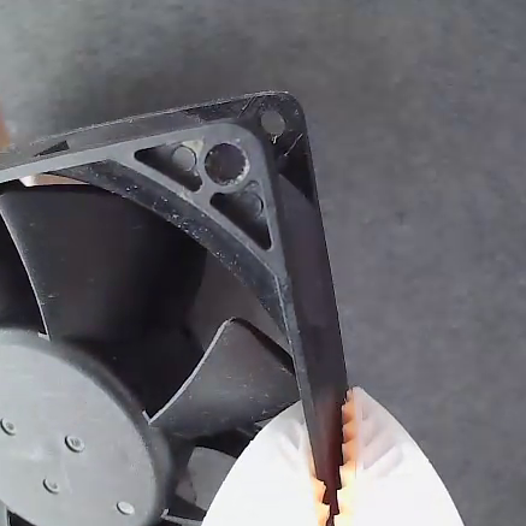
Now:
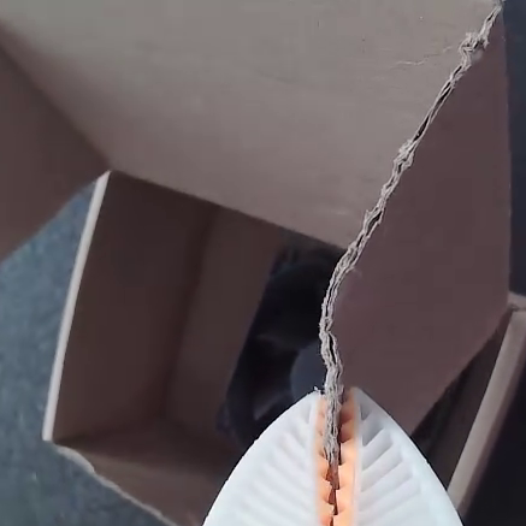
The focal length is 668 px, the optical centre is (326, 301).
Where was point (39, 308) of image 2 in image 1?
out of view
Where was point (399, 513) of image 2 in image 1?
moved
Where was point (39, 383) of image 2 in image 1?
out of view
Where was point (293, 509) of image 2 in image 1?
moved
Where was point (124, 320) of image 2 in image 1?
out of view
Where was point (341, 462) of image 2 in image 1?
moved
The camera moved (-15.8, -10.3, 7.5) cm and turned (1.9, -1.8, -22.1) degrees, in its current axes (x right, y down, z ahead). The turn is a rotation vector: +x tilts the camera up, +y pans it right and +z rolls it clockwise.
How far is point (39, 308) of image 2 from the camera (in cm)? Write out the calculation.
In image 1: out of view, so can't triangulate
Depth by eye ~ 38.9 cm
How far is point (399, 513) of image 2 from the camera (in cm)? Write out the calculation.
In image 1: it moved, so can't triangulate
Depth by eye ~ 11.5 cm
